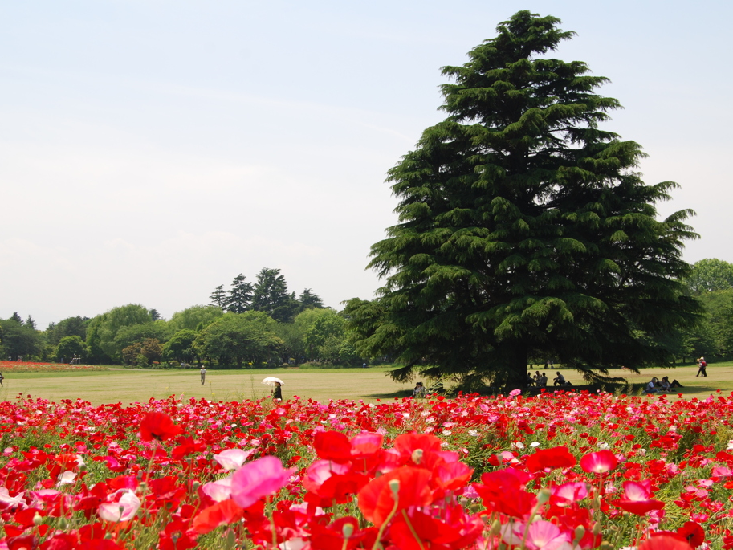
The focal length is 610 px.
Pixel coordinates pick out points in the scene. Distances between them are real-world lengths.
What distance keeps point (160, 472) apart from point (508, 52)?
25.4 meters

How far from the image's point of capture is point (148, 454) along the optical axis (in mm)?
6203

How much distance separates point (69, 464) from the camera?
8.51 feet

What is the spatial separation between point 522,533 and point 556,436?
5.74 metres

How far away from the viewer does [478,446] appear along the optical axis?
6.61 meters

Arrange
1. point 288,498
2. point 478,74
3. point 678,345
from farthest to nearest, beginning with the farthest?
point 678,345, point 478,74, point 288,498

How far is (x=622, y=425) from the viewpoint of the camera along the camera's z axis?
7.84 meters

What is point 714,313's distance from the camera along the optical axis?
240 ft

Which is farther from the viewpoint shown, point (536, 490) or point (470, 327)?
point (470, 327)

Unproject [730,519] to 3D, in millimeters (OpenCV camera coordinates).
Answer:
(2675, 1795, 4408)

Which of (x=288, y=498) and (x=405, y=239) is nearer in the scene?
(x=288, y=498)

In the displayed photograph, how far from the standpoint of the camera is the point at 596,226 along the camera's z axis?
22.1 metres

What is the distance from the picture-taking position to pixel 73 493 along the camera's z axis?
2.80 meters

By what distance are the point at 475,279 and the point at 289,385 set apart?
1701 cm

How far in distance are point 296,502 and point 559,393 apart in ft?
33.9

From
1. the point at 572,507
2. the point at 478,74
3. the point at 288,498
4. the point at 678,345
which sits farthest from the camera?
the point at 678,345

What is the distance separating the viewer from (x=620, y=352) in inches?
937

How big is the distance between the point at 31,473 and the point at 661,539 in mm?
4715

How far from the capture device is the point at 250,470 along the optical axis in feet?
3.68

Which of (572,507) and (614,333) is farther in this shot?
(614,333)

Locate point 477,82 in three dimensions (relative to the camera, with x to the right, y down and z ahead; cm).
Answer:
(466, -809, 2532)

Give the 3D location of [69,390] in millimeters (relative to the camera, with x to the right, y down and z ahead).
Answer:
(-13730, 5347, 28201)

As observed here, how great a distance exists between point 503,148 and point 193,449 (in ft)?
79.7
